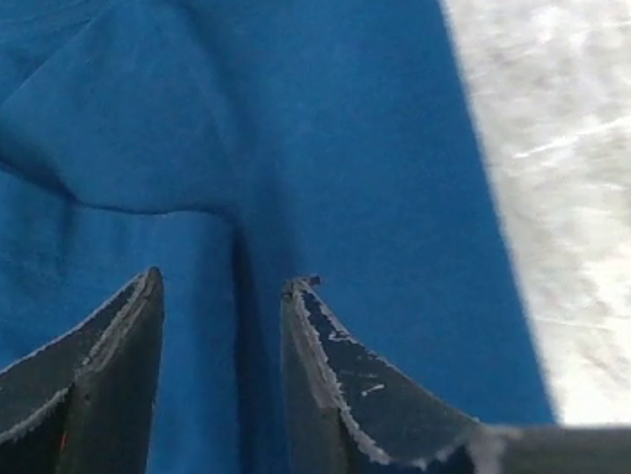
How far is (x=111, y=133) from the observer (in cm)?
21.7

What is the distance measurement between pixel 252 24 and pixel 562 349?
0.130 m

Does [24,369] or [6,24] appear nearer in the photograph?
[24,369]

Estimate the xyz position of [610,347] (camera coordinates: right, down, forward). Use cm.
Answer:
(7.6, 2.9, 19.1)

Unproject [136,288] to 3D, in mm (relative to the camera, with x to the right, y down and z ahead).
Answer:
(-35, 10, 136)

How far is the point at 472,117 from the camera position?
0.202 m

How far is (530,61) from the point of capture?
20.7cm

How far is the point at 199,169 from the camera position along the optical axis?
211 mm

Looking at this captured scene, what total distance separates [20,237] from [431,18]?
0.458 ft

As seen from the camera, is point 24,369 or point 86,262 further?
point 86,262

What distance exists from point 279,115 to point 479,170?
0.060m

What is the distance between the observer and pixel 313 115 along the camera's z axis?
20.7 centimetres

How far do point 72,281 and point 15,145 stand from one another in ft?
0.176

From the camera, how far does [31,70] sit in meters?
0.230

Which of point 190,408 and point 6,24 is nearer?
point 190,408

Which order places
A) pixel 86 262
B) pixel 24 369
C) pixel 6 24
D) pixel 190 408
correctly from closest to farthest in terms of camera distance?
pixel 24 369 < pixel 190 408 < pixel 86 262 < pixel 6 24

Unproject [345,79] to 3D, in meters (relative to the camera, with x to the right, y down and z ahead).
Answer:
(0.009, -0.046, 0.207)

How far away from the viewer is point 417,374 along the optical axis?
0.190 m

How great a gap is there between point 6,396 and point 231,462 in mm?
110

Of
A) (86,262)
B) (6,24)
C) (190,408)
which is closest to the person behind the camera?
(190,408)

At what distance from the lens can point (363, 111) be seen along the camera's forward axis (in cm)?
20.5

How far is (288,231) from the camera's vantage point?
20.3 cm

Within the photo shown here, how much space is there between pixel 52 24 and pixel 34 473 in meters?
0.202
